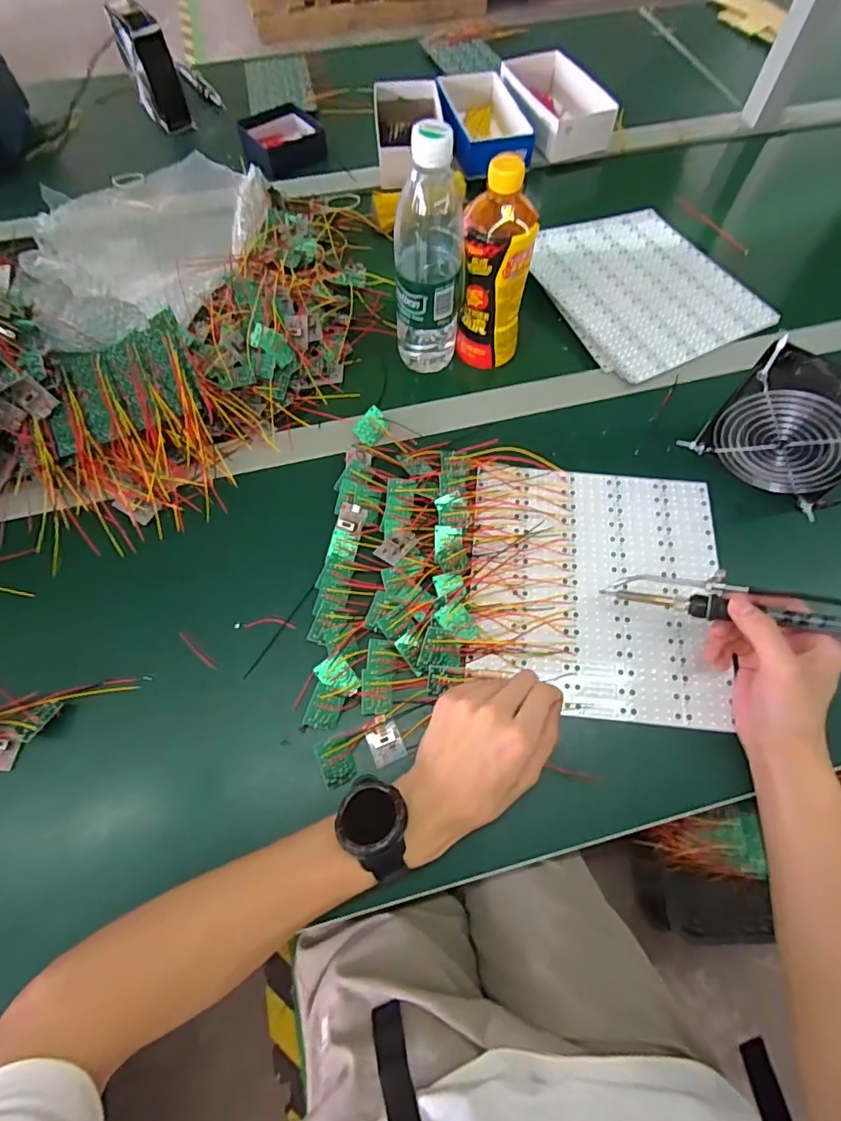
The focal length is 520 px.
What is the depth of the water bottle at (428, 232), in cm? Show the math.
Opposite edges: (427, 119), (427, 374)
Physical span ≈ 24.5 cm
Apparent span = 374 - 119 = 255 px
Depth = focal length · physical span / apparent span = 520 · 24.5 / 255 = 50.0 cm
